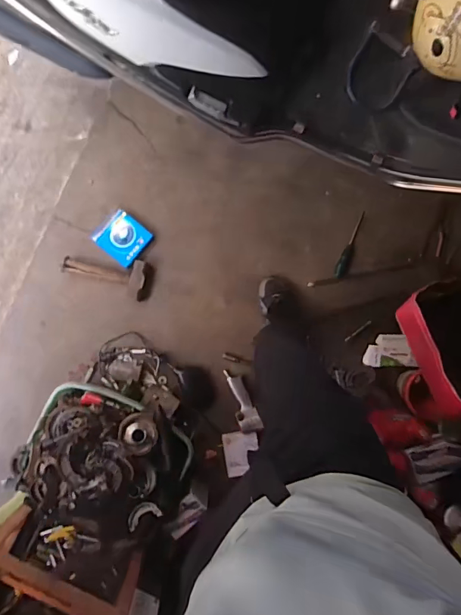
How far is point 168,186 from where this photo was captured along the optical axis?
1.39 meters

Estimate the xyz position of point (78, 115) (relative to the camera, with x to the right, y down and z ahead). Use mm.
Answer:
(-504, -636, 1411)

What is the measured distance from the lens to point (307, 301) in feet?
4.65

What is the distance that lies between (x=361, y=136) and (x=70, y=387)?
1058 millimetres

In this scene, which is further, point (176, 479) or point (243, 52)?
point (176, 479)

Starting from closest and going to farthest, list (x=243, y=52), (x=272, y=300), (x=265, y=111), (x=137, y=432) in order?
(x=243, y=52) → (x=265, y=111) → (x=137, y=432) → (x=272, y=300)

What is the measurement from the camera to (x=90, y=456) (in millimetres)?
1097

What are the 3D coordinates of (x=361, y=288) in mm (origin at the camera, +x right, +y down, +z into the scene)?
(439, -63, 1427)

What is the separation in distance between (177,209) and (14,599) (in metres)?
1.10

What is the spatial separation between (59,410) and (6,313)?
17.22 inches

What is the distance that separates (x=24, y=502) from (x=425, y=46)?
143.8 centimetres

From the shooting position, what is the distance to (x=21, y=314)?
1.39 m

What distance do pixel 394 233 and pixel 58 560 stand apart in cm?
146.2

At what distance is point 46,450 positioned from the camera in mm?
1149

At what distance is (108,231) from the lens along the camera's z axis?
4.469ft

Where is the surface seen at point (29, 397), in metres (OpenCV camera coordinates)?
(-0.663, 0.298, 1.401)

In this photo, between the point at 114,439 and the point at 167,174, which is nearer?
the point at 114,439

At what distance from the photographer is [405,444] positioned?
48.18 inches

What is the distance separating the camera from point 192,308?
1.42 m

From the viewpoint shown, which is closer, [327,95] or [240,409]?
[327,95]

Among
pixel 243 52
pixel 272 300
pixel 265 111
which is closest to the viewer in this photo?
pixel 243 52

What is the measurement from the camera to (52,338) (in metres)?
1.39

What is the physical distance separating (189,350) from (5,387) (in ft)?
2.05
